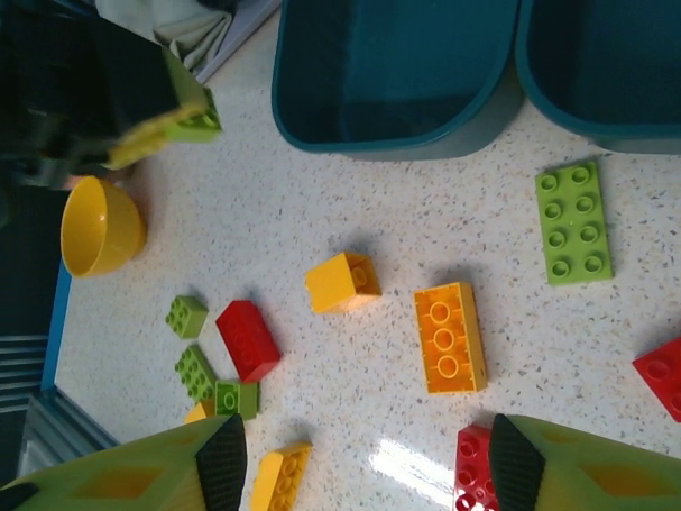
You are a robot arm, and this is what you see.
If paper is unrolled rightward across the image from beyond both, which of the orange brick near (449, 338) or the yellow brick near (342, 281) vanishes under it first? the yellow brick
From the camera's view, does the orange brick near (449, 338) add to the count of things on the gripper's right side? yes
